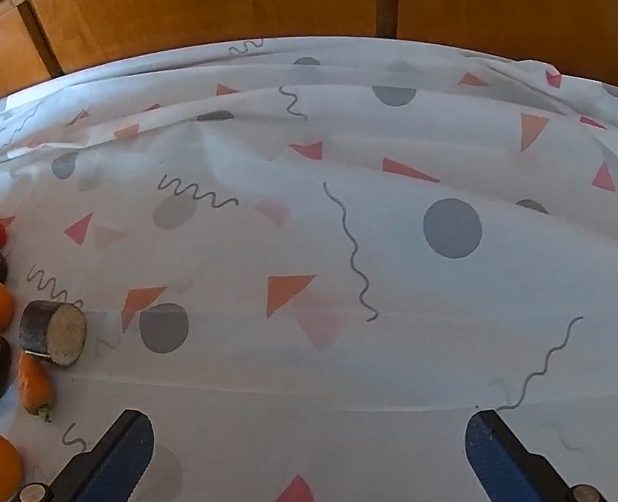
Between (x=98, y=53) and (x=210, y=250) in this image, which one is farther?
(x=98, y=53)

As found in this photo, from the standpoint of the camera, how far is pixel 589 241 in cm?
15.4

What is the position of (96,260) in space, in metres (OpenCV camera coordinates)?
(-0.140, 0.003, 0.225)

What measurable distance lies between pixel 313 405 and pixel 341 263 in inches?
3.08

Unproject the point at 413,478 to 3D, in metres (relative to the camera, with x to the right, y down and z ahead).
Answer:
(0.046, 0.098, 0.141)

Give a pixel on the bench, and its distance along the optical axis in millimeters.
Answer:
[380,301], 191 millimeters

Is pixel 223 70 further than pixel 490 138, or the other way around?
pixel 223 70

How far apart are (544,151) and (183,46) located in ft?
1.135

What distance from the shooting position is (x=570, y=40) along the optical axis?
275 millimetres

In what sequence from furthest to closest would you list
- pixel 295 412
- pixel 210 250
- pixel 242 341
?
pixel 210 250
pixel 242 341
pixel 295 412

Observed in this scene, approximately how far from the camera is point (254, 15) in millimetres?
318

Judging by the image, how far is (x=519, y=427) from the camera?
14.7 cm

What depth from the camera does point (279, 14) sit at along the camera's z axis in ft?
1.035

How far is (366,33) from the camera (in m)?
0.324

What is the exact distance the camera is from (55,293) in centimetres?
21.3

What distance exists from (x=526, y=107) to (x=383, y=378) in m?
0.222

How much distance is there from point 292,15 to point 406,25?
10.6 centimetres

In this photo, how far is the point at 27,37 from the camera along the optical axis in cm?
31.0
